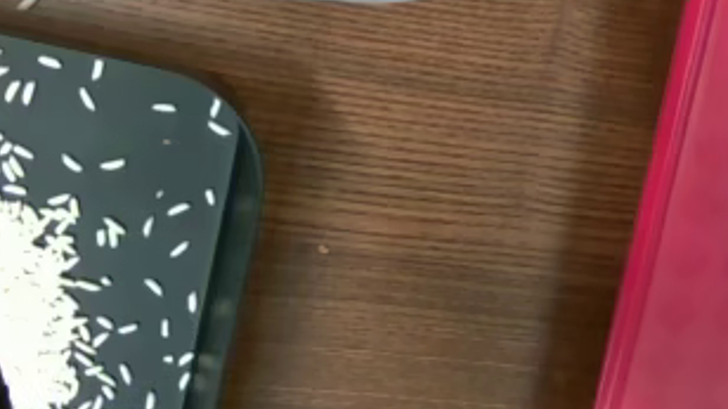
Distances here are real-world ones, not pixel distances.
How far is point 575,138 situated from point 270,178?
0.294ft

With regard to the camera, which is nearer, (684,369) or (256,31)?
(256,31)

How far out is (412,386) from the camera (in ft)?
0.817

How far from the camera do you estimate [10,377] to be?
236 millimetres

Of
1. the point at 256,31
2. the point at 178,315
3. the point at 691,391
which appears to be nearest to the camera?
the point at 256,31

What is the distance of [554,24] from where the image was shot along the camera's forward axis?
8.31 inches

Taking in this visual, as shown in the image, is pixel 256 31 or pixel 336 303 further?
pixel 336 303

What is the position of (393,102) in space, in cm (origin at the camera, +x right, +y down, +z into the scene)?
(0.8, -2.9, 21.7)

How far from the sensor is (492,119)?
220 mm

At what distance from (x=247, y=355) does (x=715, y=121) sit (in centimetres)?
15.7

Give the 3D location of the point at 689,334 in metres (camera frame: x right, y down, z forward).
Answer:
(0.104, 0.041, 0.246)

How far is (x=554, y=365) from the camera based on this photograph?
24.9 centimetres

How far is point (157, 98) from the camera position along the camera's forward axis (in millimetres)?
209

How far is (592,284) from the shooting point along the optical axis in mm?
240

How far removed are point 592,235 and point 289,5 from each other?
0.113 metres

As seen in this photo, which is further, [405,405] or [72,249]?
[405,405]

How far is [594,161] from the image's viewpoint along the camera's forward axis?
0.741ft

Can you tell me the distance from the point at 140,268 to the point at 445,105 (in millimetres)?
100

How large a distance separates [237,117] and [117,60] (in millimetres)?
35

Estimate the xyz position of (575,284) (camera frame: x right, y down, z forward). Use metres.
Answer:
(0.066, 0.025, 0.239)

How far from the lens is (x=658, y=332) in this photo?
245mm

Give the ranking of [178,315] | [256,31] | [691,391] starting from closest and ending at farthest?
[256,31] → [178,315] → [691,391]

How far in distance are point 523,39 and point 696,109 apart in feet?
0.185
